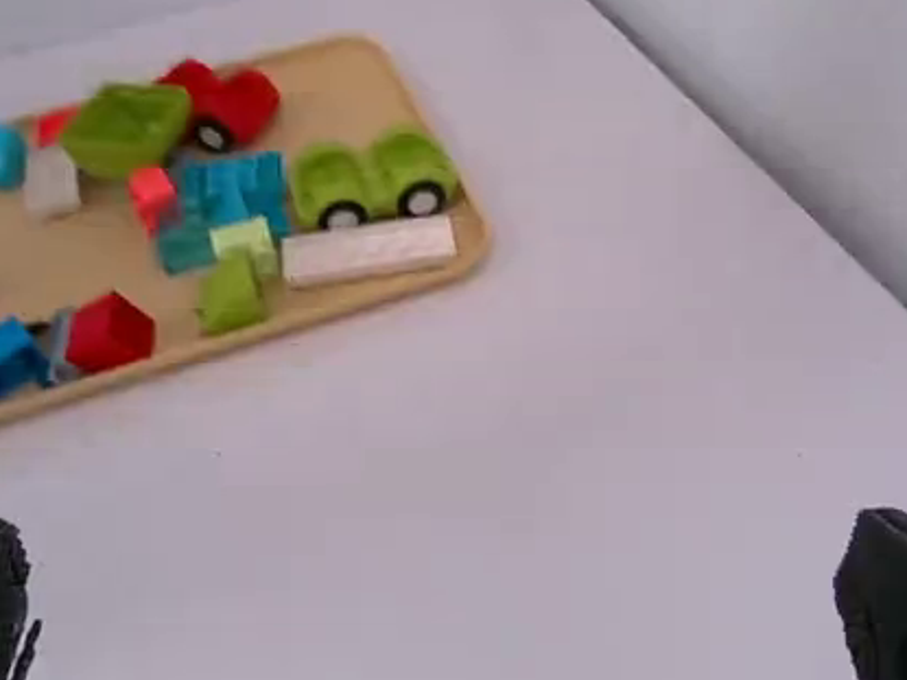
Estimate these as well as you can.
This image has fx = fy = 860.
Aligning the TCP with the block near 394,248 requires a shift to the left.
Measured along the approach axis, the fingertips are short of the block near 394,248 by 36.2 cm.
